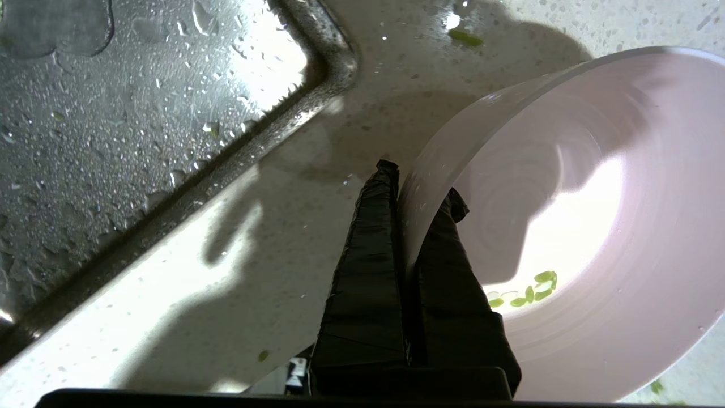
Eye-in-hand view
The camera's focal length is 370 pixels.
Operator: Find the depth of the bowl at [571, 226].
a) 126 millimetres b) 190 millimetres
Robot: b
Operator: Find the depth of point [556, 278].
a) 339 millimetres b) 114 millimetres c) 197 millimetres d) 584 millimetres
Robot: c
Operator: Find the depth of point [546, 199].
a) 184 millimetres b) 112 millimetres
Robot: a
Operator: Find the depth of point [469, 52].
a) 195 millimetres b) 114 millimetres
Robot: a
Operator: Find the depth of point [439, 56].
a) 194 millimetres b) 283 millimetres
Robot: a
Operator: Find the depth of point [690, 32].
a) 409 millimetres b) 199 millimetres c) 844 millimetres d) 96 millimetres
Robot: b
